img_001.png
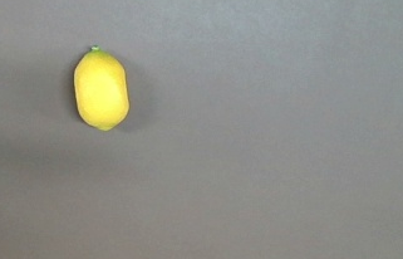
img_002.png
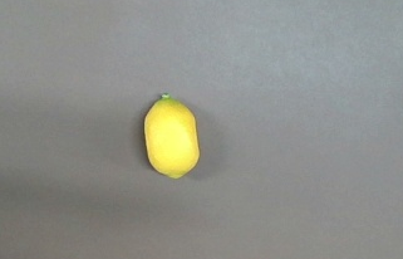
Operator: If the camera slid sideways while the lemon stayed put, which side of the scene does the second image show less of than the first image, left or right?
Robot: right
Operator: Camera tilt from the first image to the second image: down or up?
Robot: up
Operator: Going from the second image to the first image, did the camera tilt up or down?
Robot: down
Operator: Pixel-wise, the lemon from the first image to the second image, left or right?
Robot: right
